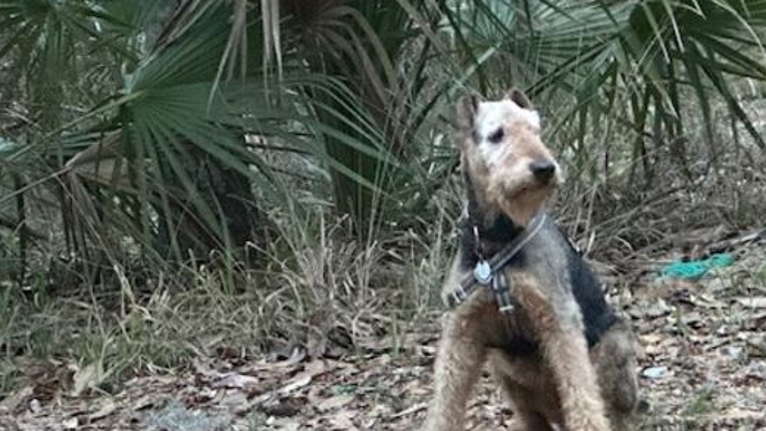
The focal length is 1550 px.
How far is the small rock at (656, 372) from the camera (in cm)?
633.0
